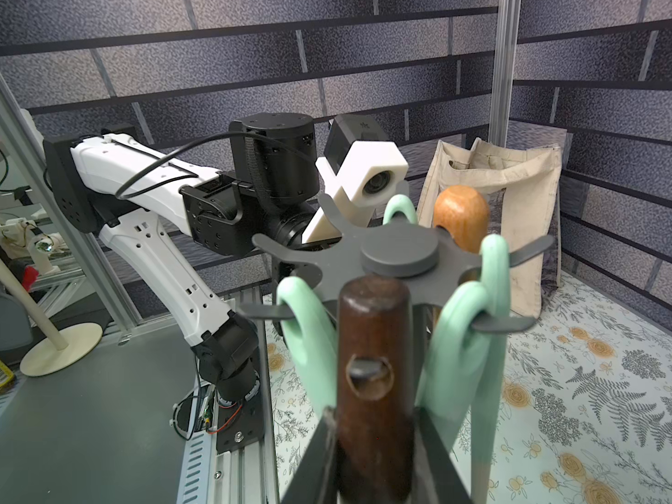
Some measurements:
Q: Checking: how far is the spatula @ column 372, row 333 from my camera right now (cm)? No need to be exact.
A: 7 cm
Q: depth of the surface at column 391, row 369
In cm, please. No need to be exact.
A: 7 cm
Q: Which has more distance from the camera: the surface at column 182, row 92 or the surface at column 235, row 275?
A: The surface at column 235, row 275
